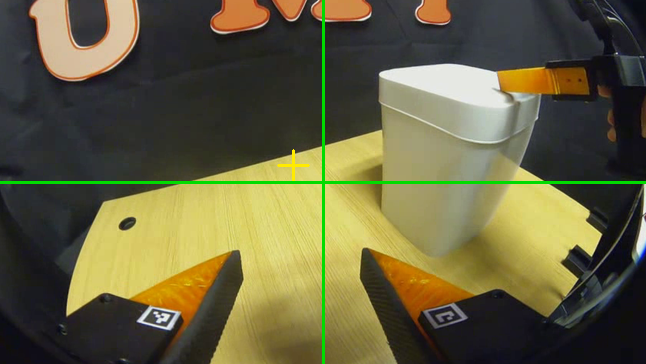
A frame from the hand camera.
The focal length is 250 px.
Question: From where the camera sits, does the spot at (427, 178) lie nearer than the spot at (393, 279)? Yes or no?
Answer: No

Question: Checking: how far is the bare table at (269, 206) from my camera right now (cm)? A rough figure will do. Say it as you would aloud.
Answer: Fifty centimetres

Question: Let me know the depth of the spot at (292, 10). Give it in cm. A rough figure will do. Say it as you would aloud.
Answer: Thirty-six centimetres

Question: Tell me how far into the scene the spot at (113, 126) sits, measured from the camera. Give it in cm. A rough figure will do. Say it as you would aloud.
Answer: Thirty-six centimetres

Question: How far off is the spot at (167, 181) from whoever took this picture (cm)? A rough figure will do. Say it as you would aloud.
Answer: Fifty-two centimetres

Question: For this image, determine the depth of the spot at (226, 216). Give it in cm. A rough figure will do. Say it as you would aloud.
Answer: Forty-seven centimetres

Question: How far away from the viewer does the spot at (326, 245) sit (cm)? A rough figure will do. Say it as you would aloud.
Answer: Forty-two centimetres

